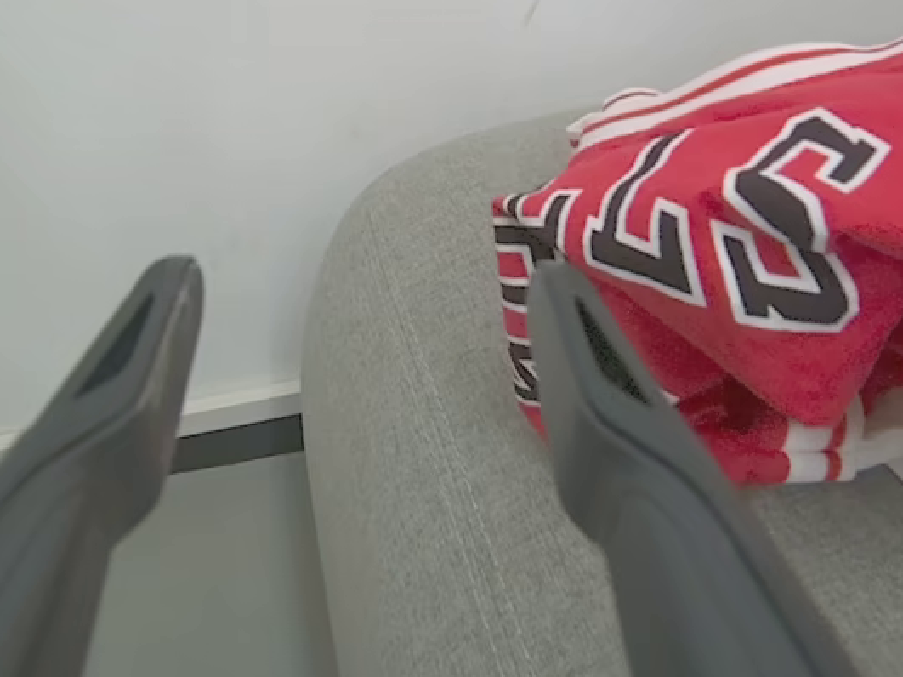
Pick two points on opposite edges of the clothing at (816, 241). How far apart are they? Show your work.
Actual size ≈ 12.1 cm
Endpoints: (815, 43), (818, 480)
Apparent size = √((818 − 815)² + (480 − 43)²) = 437 px
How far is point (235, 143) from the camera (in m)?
0.532
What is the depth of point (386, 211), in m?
0.385
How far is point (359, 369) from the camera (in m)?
0.334
